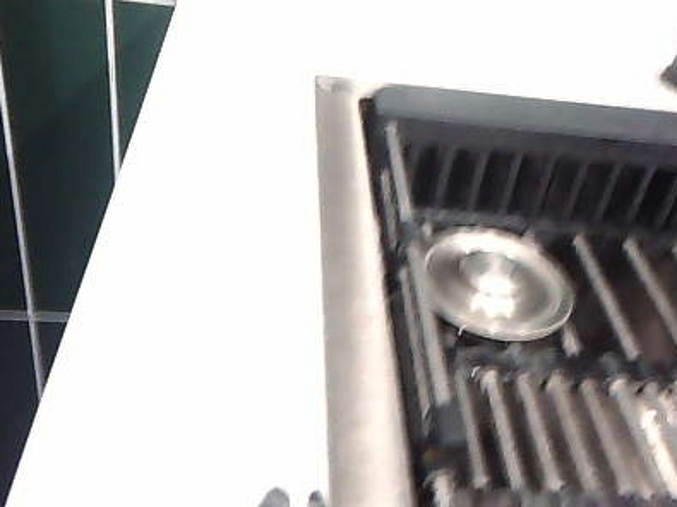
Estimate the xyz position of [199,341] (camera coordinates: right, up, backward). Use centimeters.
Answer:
(-4.6, -2.9, -26.3)

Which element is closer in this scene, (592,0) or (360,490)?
(360,490)

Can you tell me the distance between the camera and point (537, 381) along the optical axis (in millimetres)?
371

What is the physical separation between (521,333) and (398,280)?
8.6cm

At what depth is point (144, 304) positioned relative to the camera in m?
0.28

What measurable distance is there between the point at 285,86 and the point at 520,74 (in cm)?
16.3

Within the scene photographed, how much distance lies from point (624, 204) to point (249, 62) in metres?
0.24

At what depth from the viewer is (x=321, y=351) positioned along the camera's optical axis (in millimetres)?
266

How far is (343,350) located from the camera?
267mm

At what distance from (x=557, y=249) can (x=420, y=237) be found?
162 mm

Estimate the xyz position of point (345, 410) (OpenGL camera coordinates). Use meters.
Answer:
(0.002, -0.049, -0.246)

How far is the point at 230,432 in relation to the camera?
235mm

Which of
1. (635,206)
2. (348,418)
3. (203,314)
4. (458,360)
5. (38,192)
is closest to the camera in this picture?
(348,418)

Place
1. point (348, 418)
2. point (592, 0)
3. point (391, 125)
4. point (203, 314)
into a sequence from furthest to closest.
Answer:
point (592, 0) > point (391, 125) > point (203, 314) > point (348, 418)

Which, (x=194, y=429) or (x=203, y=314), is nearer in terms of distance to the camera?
(x=194, y=429)

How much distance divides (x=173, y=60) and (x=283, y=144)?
10.4 cm

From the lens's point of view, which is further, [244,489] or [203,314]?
[203,314]

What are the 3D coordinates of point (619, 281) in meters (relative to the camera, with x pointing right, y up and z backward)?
(0.165, -0.017, -0.454)

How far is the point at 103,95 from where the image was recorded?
1.880 feet

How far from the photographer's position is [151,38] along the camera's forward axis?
54.8 centimetres

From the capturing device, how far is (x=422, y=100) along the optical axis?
43.0 centimetres

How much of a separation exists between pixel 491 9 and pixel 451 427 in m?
0.37

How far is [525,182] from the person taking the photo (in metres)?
0.45
